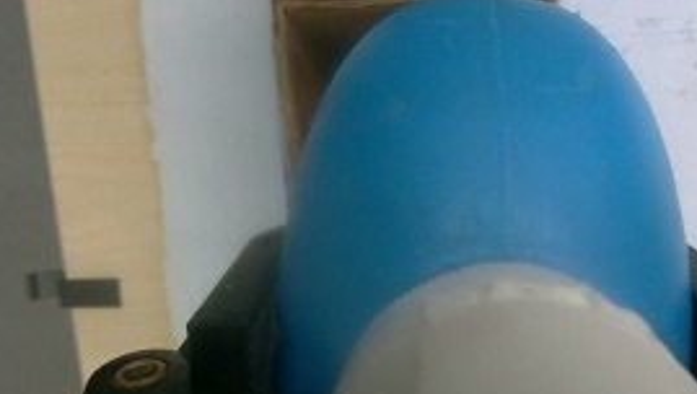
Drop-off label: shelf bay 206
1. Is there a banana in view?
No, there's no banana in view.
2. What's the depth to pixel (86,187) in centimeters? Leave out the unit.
41.2
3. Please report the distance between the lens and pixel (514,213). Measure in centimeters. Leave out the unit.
7.0
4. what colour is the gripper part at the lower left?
Black
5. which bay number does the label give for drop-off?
Bay 206
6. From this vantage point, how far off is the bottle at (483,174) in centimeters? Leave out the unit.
7.2
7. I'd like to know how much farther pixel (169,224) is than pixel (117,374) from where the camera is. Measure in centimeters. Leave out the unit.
32.4
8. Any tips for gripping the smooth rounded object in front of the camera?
Grip both sides, squeeze gently
